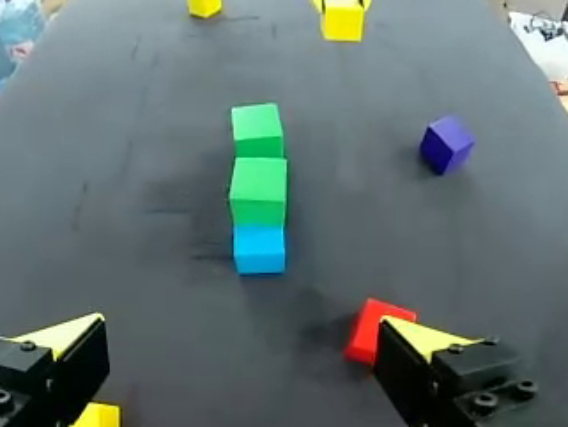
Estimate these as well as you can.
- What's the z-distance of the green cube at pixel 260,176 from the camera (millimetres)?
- About 212 mm.
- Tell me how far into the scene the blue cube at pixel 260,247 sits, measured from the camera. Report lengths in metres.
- It's 0.218 m away.
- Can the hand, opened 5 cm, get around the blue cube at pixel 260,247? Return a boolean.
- True
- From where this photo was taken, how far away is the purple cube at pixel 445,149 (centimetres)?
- Close to 25.1 cm.
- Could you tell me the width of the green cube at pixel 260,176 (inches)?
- Something like 1.2 in.
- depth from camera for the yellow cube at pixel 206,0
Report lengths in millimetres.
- Its depth is about 417 mm.
